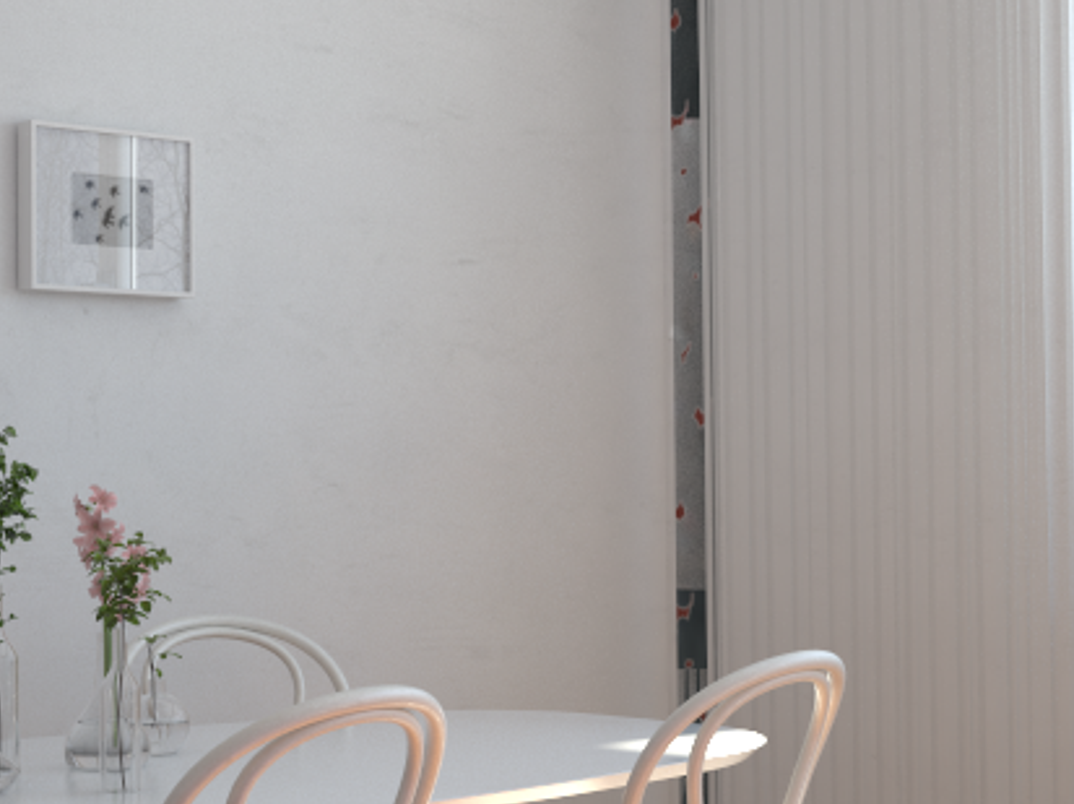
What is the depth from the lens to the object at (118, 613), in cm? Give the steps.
Edge pixels: (128, 533), (101, 785)
Actual span across the view ~ 28.8 cm
Span in the image = sqrt((128 - 101)**2 + (785 - 533)**2) = 253 px
Focal length ~ 2310 px
Distance = focal length * actual span / span in the image = 2310 * 28.8 / 253 = 263.0 cm
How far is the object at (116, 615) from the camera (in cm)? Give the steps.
Edge pixels: (114, 496), (105, 784)
Actual span across the view ~ 35.6 cm
Span in the image = sqrt((114 - 105)**2 + (784 - 496)**2) = 288 px
Distance = focal length * actual span / span in the image = 2310 * 35.6 / 288 = 285.5 cm
